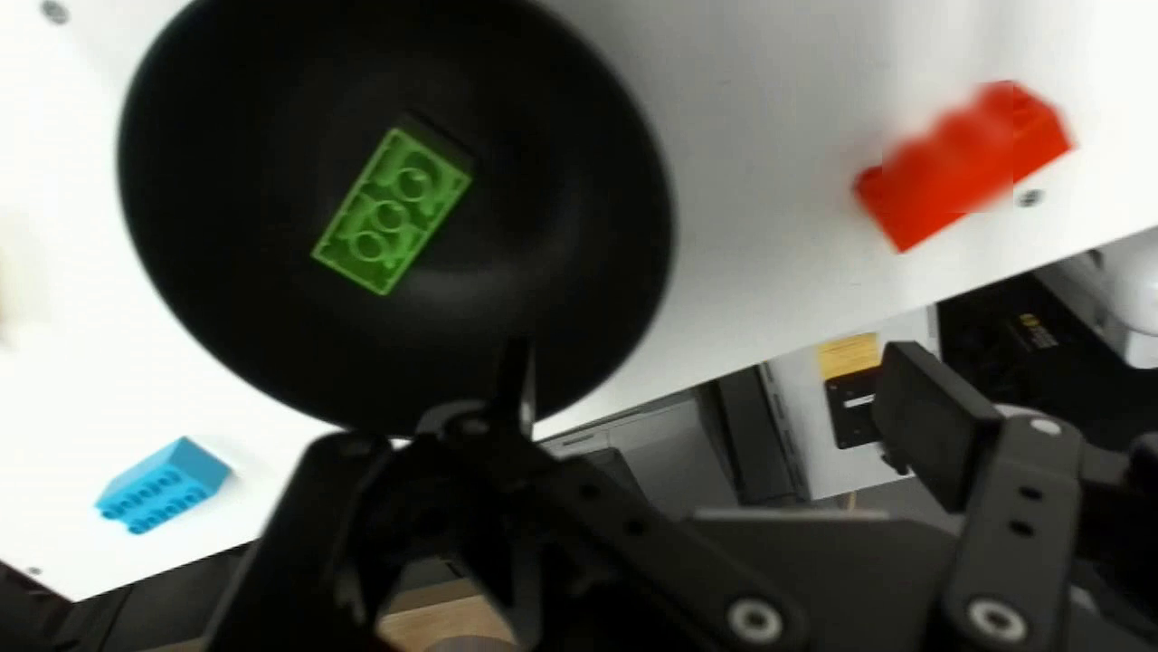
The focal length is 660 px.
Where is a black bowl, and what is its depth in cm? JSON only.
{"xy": [561, 225], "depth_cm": 26.7}
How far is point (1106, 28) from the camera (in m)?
0.234
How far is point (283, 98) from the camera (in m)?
0.226
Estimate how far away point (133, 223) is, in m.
0.202
